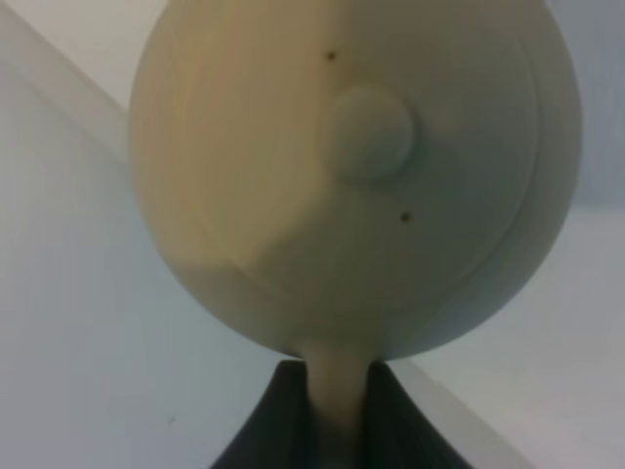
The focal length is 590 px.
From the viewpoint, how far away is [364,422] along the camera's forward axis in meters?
0.108

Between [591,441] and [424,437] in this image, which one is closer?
[424,437]

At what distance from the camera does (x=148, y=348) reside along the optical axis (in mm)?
327

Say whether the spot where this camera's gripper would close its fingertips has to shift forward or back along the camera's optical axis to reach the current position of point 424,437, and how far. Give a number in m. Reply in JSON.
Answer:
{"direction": "back", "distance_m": 0.034}

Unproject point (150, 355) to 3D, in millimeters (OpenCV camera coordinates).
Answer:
(-92, 65, 328)

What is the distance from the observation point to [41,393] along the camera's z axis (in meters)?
0.326

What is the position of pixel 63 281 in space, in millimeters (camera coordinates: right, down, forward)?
(-138, 24, 326)

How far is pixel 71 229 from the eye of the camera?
1.049ft

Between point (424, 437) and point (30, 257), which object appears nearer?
point (424, 437)

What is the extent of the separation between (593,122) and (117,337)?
0.258 meters

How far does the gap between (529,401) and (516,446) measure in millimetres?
42

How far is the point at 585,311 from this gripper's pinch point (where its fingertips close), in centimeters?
16.8

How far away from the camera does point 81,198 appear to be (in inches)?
12.40

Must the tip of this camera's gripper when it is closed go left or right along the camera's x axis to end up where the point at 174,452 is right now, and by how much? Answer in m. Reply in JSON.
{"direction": "left", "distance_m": 0.083}

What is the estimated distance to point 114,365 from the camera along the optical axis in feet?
1.080

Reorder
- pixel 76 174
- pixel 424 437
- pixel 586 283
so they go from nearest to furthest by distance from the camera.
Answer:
pixel 424 437, pixel 586 283, pixel 76 174

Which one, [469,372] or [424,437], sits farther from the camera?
[469,372]

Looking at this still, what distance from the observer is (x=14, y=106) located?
0.312m

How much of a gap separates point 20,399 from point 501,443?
266 mm

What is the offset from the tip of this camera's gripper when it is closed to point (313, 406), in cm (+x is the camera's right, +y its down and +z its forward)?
(-0.4, 0.0, -1.7)

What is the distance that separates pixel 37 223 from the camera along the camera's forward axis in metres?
0.321

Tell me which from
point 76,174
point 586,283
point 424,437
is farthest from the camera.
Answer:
point 76,174

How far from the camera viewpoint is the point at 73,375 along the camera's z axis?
32.8 centimetres

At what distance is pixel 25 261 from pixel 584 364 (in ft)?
0.948

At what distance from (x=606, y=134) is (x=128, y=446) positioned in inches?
11.27

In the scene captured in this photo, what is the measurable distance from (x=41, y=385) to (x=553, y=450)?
0.917 ft

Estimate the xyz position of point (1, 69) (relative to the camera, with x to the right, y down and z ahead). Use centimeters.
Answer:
(-16.7, -8.8, 31.6)
